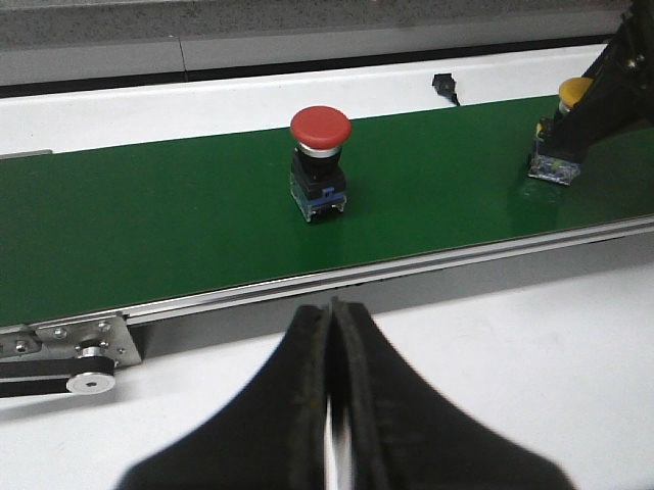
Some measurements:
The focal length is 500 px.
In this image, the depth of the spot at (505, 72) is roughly 61.3 cm.
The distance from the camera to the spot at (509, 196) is 38.0 cm.
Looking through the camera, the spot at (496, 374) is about 36.3 cm away.
